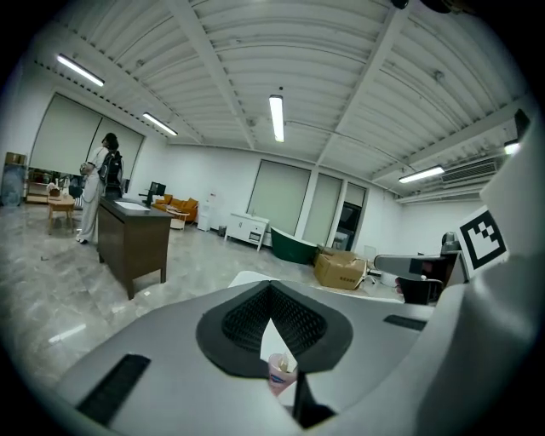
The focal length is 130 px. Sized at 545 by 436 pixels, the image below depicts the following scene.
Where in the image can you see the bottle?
(281, 372)

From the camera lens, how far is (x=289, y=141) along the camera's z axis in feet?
9.726

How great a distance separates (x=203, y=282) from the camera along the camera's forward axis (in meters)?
1.358

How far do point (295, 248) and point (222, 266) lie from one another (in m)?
1.691

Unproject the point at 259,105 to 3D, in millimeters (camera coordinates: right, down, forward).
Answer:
(-172, -2137, 1903)

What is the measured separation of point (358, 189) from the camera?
3.476 m

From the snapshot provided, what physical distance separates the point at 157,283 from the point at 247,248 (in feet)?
7.375

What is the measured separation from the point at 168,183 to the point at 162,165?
90.9 cm

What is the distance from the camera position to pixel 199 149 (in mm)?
3858

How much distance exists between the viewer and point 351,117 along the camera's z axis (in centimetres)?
157.7

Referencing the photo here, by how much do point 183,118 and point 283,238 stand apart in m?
4.174

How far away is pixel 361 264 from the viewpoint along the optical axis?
2.032m

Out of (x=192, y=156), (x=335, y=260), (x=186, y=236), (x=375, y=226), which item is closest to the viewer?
(x=335, y=260)

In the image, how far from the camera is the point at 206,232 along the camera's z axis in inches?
137.14

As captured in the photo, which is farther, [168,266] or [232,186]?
[232,186]

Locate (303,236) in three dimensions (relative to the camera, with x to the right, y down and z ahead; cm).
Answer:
(102.1, 45.8, 367.4)

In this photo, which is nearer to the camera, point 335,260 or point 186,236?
point 335,260

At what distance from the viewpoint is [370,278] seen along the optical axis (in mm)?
2826
